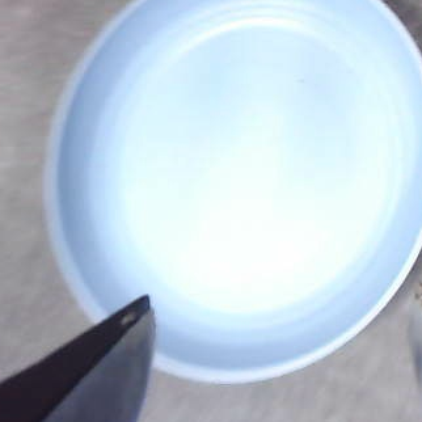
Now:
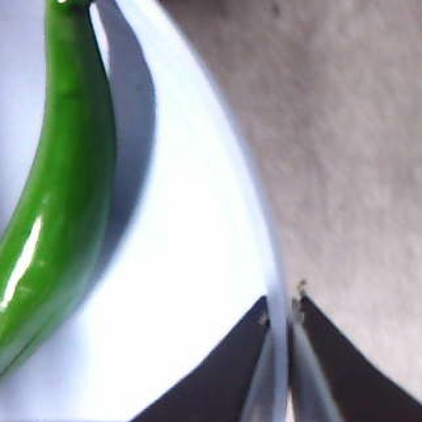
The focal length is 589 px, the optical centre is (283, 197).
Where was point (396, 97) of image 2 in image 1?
out of view
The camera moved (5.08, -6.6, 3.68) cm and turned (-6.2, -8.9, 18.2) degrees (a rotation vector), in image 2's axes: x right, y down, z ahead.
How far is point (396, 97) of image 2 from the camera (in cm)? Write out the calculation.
In image 1: out of view, so can't triangulate
Depth ≈ 21.2 cm
